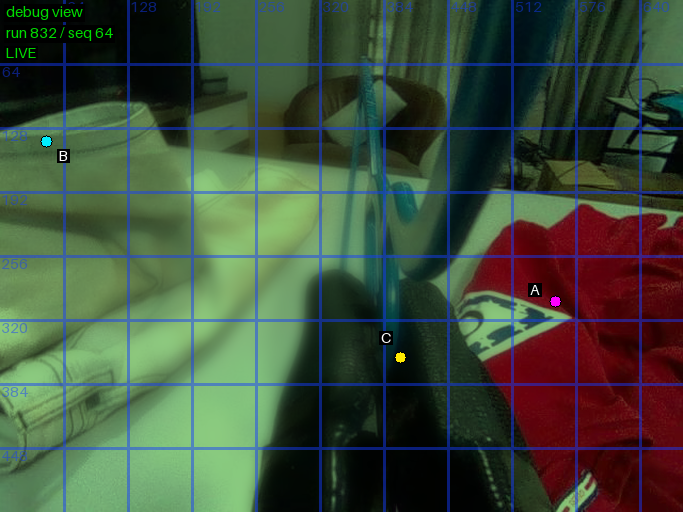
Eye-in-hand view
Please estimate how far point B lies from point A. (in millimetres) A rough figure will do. 393 mm.
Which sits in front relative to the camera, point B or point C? Point C.
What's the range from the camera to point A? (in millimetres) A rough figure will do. 358 mm.
